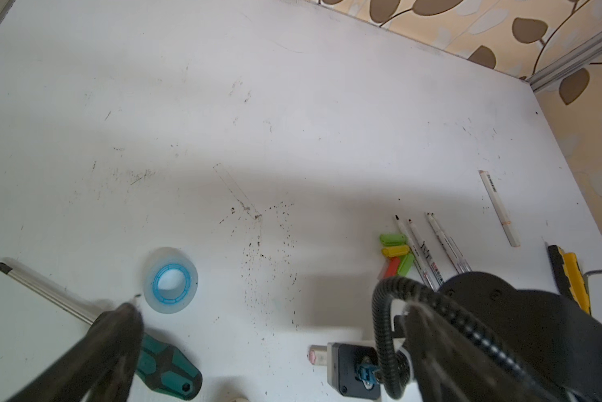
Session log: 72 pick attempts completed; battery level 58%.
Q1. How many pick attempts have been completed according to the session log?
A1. 72 pick attempts

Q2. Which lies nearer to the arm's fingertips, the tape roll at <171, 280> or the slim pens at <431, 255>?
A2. The tape roll.

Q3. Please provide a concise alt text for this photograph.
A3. A white tabletop holds a screwdriver, a roll of tape, slim pens and small colourful items beneath a robotic gripper.

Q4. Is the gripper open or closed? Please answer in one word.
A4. Open

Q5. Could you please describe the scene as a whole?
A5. The view looks down on a white surface marked with dark specks and smudges, with leaf-patterned wallpaper behind it. A screwdriver with a green and black handle and a translucent roll of tape with a blue inner ring lie on the left. Several slim white pens, small green, yellow and red pieces, and a yellow and black tool lie on the right, with dark gripper parts in the foreground.

